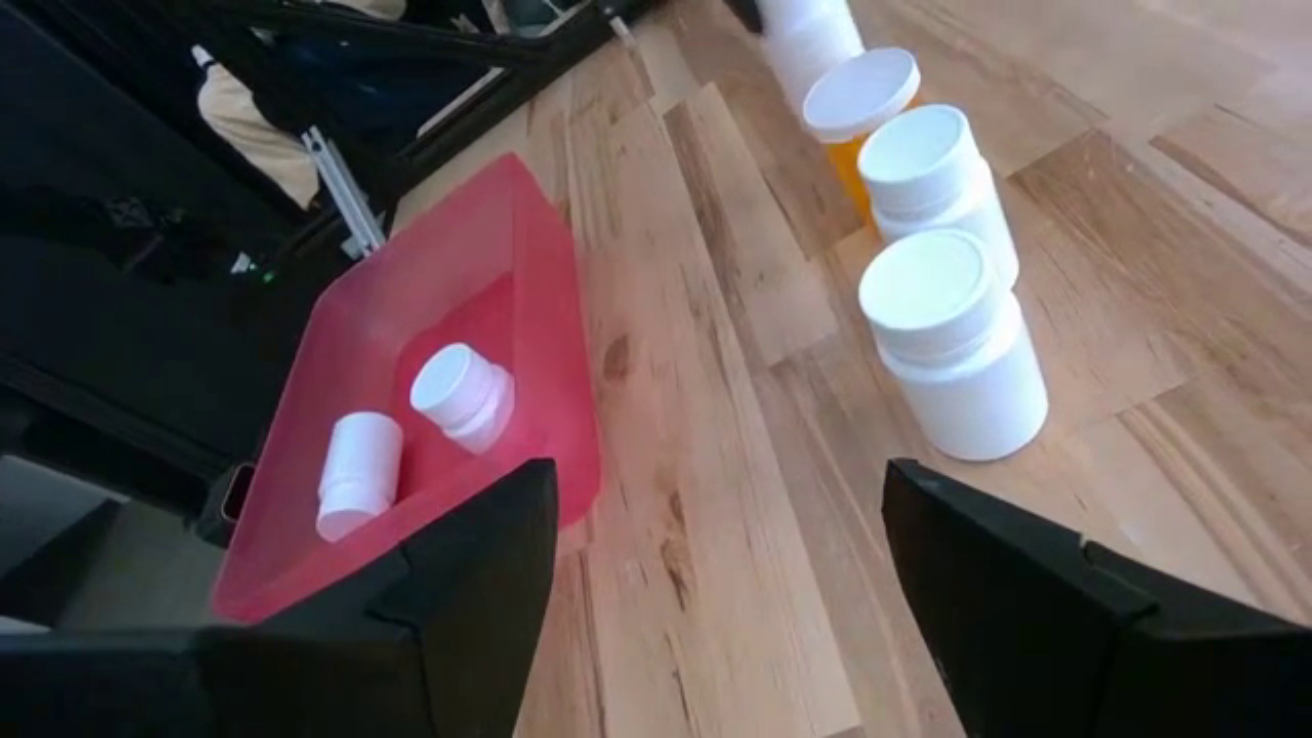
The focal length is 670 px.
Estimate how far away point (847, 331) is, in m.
0.28
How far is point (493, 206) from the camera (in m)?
0.44
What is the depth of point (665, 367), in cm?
32.8
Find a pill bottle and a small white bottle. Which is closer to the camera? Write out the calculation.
Pill bottle: pixel (868, 89), depth ≈ 25.3 cm
Small white bottle: pixel (939, 308), depth ≈ 17.2 cm
Compare the depths: 17.2 < 25.3
Answer: small white bottle
